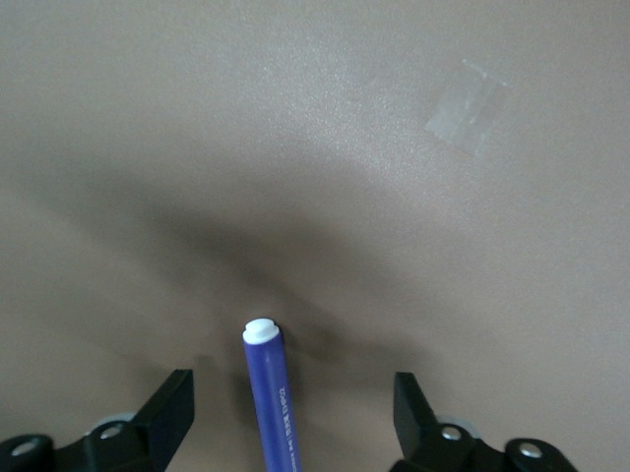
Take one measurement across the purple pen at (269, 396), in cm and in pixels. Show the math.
Actual size ≈ 1.4 cm
Endpoints: (254, 399), (289, 393)
Size in pixels = √((289 − 254)² + (399 − 393)²) = 36 px
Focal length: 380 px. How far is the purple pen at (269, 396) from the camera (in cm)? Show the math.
Depth = focal length × actual size ÷ size in pixels = 380 × 1.4 ÷ 36 = 14.8 cm
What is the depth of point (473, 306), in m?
0.161
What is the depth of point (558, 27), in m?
0.138
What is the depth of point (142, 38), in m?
0.137
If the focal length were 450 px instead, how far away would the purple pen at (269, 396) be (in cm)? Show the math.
Depth = focal length × actual size ÷ size in pixels = 450 × 1.4 ÷ 36 = 17.5 cm
